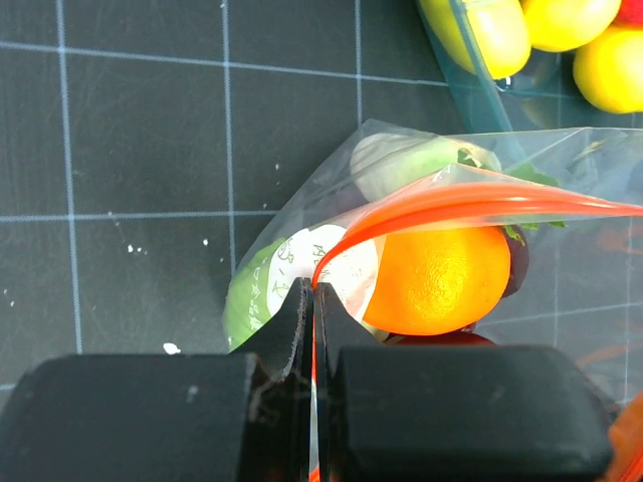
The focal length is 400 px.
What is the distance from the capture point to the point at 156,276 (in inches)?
10.88

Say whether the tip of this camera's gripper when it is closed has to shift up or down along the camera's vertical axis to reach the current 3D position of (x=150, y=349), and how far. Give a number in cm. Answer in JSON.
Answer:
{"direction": "down", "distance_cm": 5.7}

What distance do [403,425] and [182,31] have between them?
12.22 inches

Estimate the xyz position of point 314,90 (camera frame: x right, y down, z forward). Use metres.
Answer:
(-0.006, -0.118, 0.306)

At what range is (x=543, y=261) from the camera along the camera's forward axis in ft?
1.26

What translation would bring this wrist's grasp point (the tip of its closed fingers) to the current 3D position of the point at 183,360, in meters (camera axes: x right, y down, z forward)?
(-0.009, -0.008, -0.115)

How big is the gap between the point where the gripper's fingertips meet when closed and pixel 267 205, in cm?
16.1

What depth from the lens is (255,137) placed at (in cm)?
29.3

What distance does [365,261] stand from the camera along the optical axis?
0.510 feet

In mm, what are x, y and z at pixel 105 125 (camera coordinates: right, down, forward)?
(-145, -79, 262)

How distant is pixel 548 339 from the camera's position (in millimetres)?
392

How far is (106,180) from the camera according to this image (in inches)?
10.38

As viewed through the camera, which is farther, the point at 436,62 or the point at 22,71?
the point at 436,62

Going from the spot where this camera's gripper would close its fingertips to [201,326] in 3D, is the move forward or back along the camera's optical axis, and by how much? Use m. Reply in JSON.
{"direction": "forward", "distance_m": 0.138}

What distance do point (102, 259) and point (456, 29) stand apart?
0.947 ft

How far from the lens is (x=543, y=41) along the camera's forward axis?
317 mm

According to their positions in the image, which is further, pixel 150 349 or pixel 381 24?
pixel 381 24

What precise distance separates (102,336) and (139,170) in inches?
4.60

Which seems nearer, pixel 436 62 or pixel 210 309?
pixel 210 309

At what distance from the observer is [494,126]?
0.28 meters

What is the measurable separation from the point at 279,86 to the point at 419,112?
12.1 cm

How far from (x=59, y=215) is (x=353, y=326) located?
0.24 metres

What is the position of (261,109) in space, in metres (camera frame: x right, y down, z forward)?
(-0.045, -0.099, 0.294)

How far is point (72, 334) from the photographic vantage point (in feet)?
0.86

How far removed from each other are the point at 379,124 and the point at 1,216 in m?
0.27
